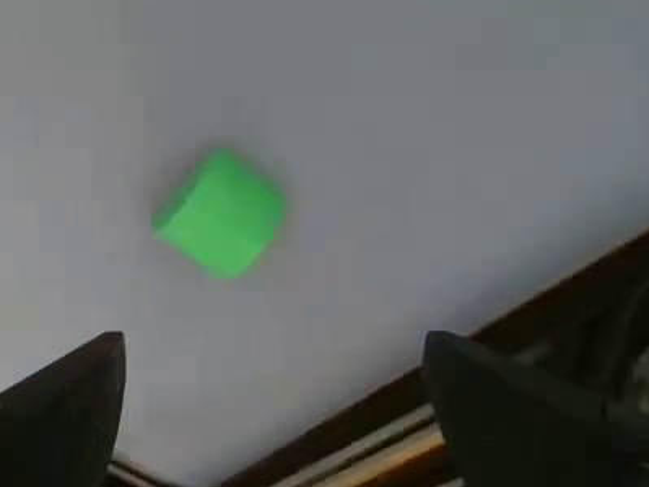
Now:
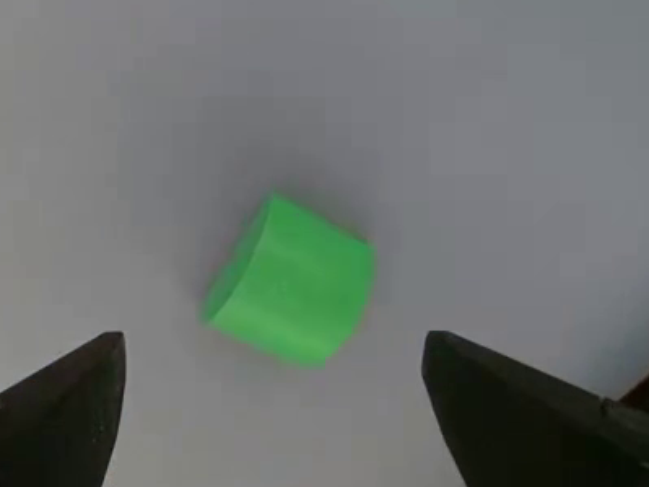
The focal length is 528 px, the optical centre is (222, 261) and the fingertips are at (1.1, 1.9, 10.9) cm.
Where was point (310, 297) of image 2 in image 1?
[230, 231]
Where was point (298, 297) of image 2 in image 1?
[221, 230]
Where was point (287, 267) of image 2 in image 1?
[217, 207]
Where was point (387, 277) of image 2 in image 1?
[294, 221]
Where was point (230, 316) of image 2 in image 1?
[170, 234]
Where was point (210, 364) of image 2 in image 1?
[153, 265]
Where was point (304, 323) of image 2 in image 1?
[223, 250]
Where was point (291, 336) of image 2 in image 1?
[212, 257]
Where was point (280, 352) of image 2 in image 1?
[202, 267]
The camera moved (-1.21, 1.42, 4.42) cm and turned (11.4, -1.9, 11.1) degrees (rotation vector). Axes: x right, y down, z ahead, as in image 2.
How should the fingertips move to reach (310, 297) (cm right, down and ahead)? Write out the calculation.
In image 1: (230, 231)
Lens distortion: small
Without the rotation = (230, 231) rotated by (-11.4, 1.9, -11.1) degrees = (252, 333)
Parallax in x = 252 - 310 = -58 px
Pixels from centre = 252 - 222 = 30 px
Depth = (focal length * move right - pixels from centre * move ahead) / parallax = (528 * (-1.21) - 30 * 4.42) / (-58) = (-638.88 - 132.6) / (-58) = -771.48 / (-58) = 13.3 cm
Right of the camera = (x - centre x) * depth / focal length = (310 - 222) * 13.3 / 528 = 2.2 cm
Down from the camera = (y - centre y) * depth / focal length = (297 - 261) * 13.3 / 528 = 0.9 cm
From the fingertips = (right, down, depth) - fingertips = (2.2, 0.9, 13.3) - (1.1, 1.9, 10.9) = (1.1, -1.0, 2.4) cm
Between the fingers? no
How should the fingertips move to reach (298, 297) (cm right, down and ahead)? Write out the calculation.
In image 1: (221, 230)
Lens distortion: small
Without the rotation = (221, 230) rotated by (-11.4, 1.9, -11.1) degrees = (243, 334)
Parallax in x = 243 - 298 = -55 px
Pixels from centre = 243 - 222 = 21 px
Depth = (focal length * move right - pixels from centre * move ahead) / parallax = (528 * (-1.21) - 21 * 4.42) / (-55) = (-638.88 - 92.82) / (-55) = -731.7 / (-55) = 13.3 cm
Right of the camera = (x - centre x) * depth / focal length = (298 - 222) * 13.3 / 528 = 1.9 cm
Down from the camera = (y - centre y) * depth / focal length = (297 - 261) * 13.3 / 528 = 0.9 cm
From the fingertips = (right, down, depth) - fingertips = (1.9, 0.9, 13.3) - (1.1, 1.9, 10.9) = (0.8, -1.0, 2.4) cm
Between the fingers? no
